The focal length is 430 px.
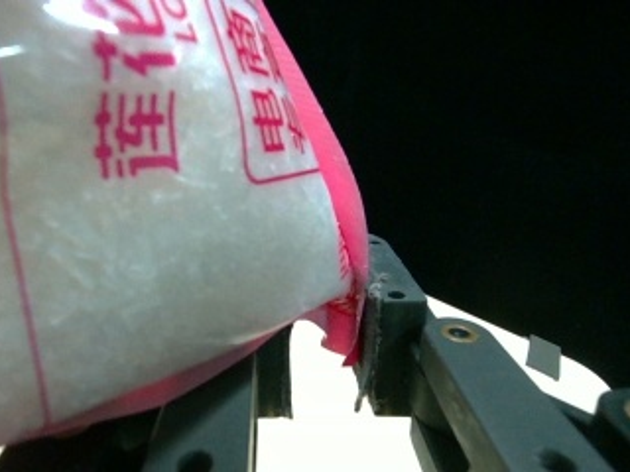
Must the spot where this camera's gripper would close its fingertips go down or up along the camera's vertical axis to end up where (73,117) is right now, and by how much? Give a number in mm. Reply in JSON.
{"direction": "up", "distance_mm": 19}

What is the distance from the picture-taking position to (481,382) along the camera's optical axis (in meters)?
0.064

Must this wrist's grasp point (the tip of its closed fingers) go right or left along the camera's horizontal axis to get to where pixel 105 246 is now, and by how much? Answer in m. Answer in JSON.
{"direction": "left", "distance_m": 0.025}

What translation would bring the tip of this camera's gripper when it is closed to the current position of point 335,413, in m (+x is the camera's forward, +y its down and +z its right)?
(0.091, 0.079, 0.009)

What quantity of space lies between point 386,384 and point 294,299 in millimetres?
29

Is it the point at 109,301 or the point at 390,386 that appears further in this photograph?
the point at 390,386

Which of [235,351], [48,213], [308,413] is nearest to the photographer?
[48,213]

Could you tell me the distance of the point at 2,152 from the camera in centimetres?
4.0

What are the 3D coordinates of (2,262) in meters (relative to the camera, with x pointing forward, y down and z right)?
(0.040, 0.003, -0.031)

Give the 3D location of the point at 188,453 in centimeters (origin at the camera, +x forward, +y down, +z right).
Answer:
(4.9, 2.6, -1.5)

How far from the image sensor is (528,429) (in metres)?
0.056

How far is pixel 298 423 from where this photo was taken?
19.3cm

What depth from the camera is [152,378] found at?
0.055 metres

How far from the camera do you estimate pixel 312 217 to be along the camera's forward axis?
0.226ft

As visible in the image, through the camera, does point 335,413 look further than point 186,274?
Yes

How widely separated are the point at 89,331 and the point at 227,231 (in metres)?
0.021

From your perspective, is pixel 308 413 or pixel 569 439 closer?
pixel 569 439

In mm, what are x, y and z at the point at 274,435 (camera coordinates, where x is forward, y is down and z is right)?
(183, 87, -18)

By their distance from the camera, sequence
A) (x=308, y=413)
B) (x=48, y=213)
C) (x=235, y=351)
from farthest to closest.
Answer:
(x=308, y=413) > (x=235, y=351) > (x=48, y=213)

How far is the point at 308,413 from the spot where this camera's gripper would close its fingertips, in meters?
0.116

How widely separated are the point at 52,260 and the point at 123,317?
0.42 inches

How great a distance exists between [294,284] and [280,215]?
0.039 feet

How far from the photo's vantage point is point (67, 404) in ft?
0.156

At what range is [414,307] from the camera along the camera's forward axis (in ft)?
0.262

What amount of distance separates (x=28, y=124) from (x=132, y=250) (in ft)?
0.056

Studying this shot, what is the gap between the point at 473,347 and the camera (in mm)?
72

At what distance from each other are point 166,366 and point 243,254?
1.8 cm
